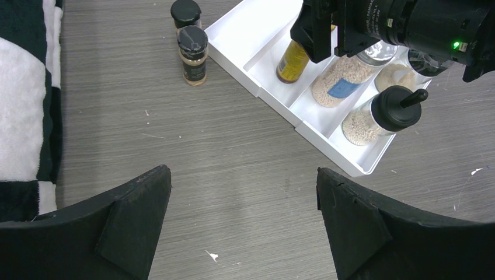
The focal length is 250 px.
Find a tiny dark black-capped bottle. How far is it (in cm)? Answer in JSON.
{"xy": [191, 35], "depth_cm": 33.5}
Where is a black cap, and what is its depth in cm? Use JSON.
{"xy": [396, 104], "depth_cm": 34.0}
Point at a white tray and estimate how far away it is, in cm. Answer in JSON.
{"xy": [250, 34], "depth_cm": 46.9}
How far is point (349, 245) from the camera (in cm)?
10.2
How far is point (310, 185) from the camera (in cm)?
41.4
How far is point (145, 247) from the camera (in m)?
0.112
